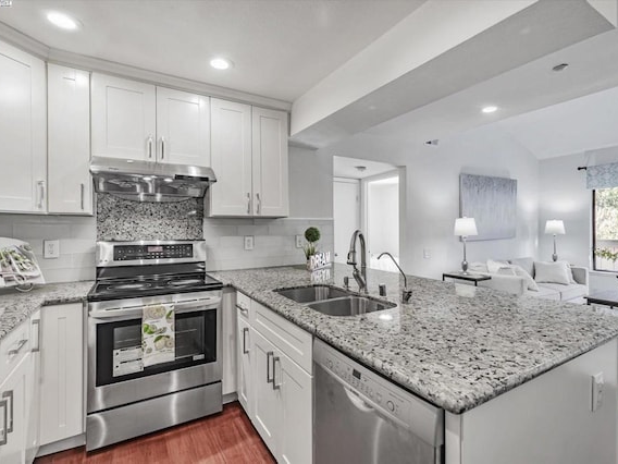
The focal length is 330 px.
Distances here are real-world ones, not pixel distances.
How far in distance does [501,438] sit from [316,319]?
28.1 inches

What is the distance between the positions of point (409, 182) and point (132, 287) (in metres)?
3.34

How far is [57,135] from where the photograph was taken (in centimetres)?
216

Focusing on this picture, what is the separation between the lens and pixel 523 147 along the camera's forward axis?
584 cm

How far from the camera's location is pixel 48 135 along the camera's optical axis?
214 cm

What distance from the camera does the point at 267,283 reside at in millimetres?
2222

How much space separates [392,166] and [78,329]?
3.55 m

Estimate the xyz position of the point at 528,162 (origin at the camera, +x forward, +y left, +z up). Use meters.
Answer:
(5.90, -3.96, 1.25)

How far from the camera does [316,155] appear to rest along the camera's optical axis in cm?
343

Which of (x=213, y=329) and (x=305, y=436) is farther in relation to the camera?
(x=213, y=329)

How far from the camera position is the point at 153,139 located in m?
2.44

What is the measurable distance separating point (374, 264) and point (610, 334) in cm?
439

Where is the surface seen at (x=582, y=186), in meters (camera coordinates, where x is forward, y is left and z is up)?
(5.47, -4.60, 0.76)

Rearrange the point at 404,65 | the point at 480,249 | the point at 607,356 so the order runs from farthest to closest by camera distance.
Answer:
the point at 480,249, the point at 404,65, the point at 607,356

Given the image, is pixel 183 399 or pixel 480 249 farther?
pixel 480 249

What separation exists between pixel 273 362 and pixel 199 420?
1011mm

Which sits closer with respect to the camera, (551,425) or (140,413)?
(551,425)

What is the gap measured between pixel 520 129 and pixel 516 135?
21 cm

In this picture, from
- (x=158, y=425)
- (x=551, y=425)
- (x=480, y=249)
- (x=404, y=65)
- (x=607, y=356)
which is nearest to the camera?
(x=551, y=425)

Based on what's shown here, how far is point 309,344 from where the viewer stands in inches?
52.8

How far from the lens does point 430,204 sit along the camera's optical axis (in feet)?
14.7

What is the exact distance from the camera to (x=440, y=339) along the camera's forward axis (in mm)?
1103

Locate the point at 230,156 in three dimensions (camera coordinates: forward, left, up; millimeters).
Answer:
(2732, 637, 615)
